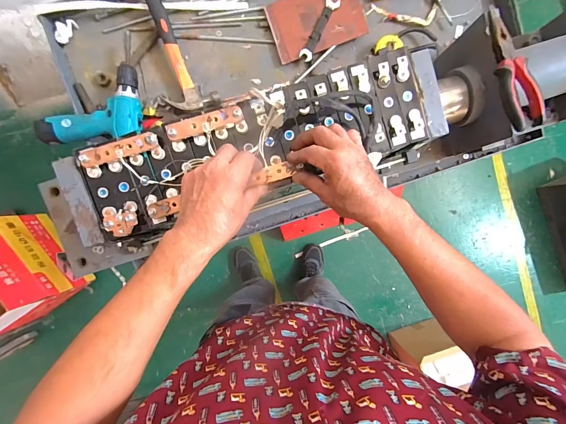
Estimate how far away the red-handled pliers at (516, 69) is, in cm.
47.1
